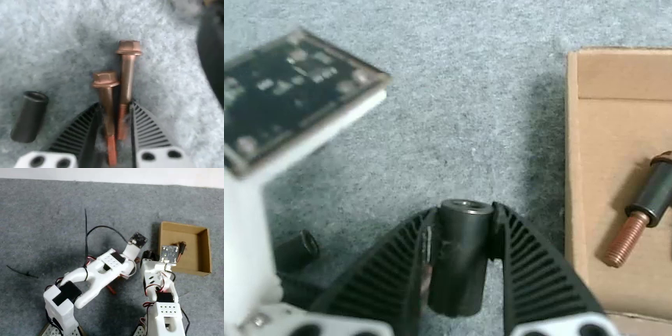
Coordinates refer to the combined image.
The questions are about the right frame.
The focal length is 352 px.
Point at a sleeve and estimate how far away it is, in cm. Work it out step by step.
Position in the image: (459, 266)
Edges: (453, 316), (467, 199)
Size in the image = √((467 - 453)² + (316 - 199)²) = 118 px
Actual size ≈ 3.9 cm
Distance = focal length · actual size / size in the image = 352 · 3.9 / 118 = 11.6 cm
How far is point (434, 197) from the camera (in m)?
0.208
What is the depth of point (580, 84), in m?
0.238
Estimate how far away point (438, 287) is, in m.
0.119
